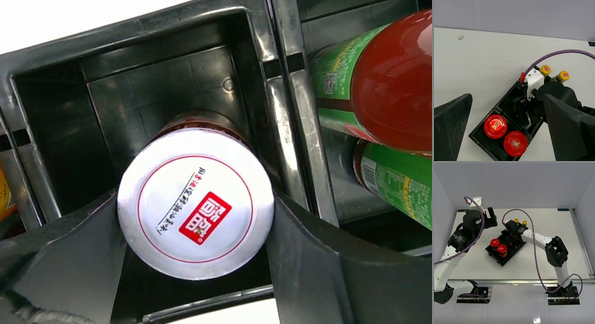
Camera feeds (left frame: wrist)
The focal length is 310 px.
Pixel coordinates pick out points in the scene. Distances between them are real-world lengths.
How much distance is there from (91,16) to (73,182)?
0.11m

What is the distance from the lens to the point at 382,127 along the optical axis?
0.11 meters

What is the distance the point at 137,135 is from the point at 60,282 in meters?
0.14

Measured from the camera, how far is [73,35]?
4.79 inches

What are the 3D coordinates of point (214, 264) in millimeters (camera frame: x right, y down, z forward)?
(-1, 42, 124)

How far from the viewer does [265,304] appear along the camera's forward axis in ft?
0.80

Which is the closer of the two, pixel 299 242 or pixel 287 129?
pixel 299 242

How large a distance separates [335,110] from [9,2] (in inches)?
8.17

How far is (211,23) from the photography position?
5.01 inches

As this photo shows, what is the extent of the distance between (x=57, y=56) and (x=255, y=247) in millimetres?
112

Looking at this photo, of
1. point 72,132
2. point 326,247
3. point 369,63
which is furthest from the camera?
point 72,132

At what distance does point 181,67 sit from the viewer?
0.20 meters

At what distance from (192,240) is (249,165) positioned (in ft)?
0.12

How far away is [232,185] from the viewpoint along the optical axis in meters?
0.12

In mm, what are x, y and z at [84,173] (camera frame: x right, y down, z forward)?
(-73, 6, 168)

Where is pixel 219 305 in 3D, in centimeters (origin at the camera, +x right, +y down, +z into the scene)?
(0.2, 9.0, 19.2)

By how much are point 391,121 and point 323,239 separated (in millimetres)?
53

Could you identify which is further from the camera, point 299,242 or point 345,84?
point 345,84

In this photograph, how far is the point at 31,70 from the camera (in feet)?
0.41

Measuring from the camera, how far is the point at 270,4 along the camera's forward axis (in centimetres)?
12.2

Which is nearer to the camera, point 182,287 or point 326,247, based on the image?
point 326,247

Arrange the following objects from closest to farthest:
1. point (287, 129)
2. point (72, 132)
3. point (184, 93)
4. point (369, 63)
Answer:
point (369, 63)
point (287, 129)
point (72, 132)
point (184, 93)

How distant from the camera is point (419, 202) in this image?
0.14 meters
